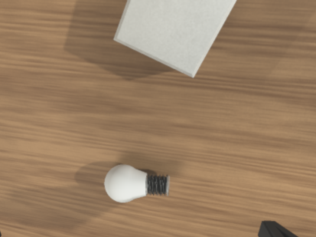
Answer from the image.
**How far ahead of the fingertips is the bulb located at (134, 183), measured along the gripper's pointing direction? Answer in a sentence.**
Looking down the gripper's axis, the fingertips are behind the bulb located at (134, 183) by 0.032 metres.

